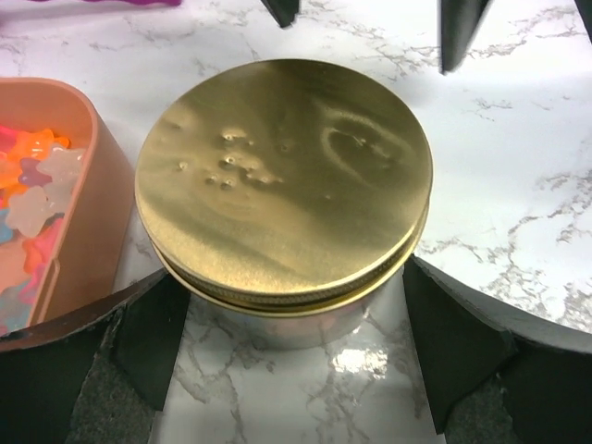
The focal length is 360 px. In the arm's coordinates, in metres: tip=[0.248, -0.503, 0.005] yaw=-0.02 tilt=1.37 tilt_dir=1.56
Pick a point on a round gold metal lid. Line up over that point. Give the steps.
Round gold metal lid: pixel (284, 175)
Where the gripper would land: (297, 268)
Error right in the picture ≈ 0.000 m
Error up in the picture ≈ 0.002 m
Picture right, in the arm's axes = (cos(yaw), sin(yaw)) = (cos(-0.02), sin(-0.02)) = (1.000, -0.020)
Picture up, in the arm's axes = (-sin(yaw), cos(yaw)) = (0.020, 1.000)
Move = error right * picture right + error up * picture up = 0.000 * (1.000, -0.020) + 0.002 * (0.020, 1.000) = (0.000, 0.002) m
Target = tip + move = (0.248, -0.503) + (0.000, 0.002) = (0.248, -0.501) m
Distance to move = sqrt(0.000^2 + 0.002^2) = 0.002 m
Lined up already (within 0.02 m)? 0.002 < 0.02, so yes
